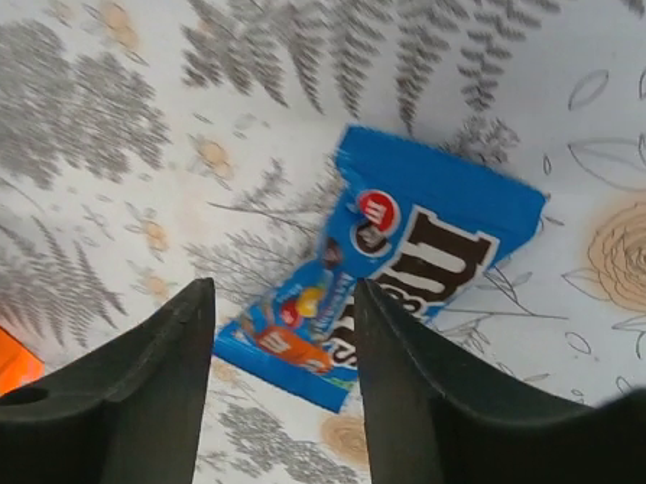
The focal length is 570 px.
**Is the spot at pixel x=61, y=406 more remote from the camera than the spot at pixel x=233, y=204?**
No.

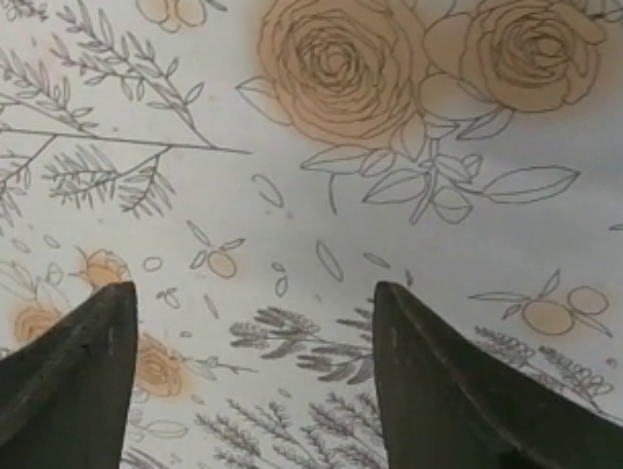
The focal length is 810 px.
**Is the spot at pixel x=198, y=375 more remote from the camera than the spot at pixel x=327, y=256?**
Yes.

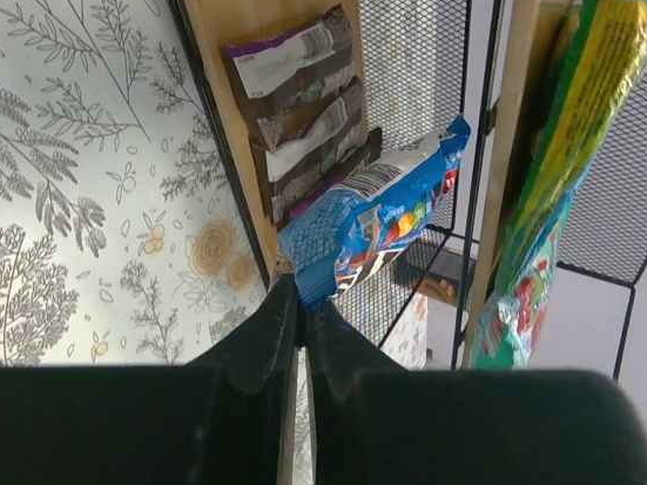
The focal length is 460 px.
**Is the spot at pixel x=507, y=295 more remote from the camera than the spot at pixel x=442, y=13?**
No.

